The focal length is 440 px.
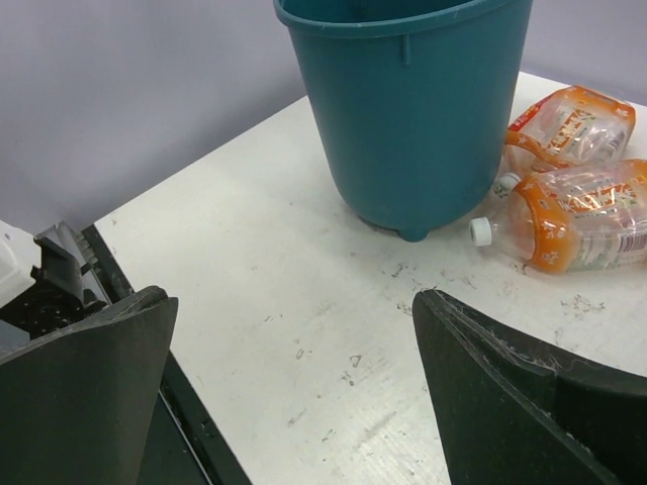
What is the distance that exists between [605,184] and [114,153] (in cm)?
67.5

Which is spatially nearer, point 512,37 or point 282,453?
point 512,37

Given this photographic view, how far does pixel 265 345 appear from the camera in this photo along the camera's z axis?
0.478 m

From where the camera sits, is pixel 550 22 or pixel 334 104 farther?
pixel 550 22

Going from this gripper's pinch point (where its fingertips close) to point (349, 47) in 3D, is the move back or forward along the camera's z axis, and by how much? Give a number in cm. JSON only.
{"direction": "forward", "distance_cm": 20.5}

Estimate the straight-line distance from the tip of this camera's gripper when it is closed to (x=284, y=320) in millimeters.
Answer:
356

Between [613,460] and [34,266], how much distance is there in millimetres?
456

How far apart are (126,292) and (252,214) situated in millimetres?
202

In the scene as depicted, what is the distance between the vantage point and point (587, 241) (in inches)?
16.81

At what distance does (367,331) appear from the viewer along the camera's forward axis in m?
0.468

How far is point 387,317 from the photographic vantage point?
1.558 ft

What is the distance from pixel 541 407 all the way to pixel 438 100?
1.145ft

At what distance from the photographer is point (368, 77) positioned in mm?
370

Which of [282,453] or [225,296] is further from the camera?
[225,296]

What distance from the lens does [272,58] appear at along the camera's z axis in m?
0.794

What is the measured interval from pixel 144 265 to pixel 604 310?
0.550 metres

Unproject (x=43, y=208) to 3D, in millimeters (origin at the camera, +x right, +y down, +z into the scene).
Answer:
(-442, -54, 667)

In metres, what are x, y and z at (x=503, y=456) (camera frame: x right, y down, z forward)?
(0.036, 0.042, 0.088)

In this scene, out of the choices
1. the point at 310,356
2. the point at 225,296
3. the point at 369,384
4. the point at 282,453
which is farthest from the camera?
the point at 225,296

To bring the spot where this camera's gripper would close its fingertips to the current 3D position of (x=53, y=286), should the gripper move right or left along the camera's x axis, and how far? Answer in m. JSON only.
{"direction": "left", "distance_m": 0.247}

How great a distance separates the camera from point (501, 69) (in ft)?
1.275

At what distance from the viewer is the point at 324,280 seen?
1.724ft

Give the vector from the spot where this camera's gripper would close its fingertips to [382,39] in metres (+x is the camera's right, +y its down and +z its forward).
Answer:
(0.056, -0.174, 0.190)

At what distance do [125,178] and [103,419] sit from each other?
0.714 metres

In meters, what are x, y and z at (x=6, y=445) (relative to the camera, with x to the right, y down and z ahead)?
(-0.047, 0.030, 0.062)

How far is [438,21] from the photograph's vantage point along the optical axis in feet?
1.064

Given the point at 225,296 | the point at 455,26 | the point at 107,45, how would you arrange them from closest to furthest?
the point at 455,26
the point at 225,296
the point at 107,45
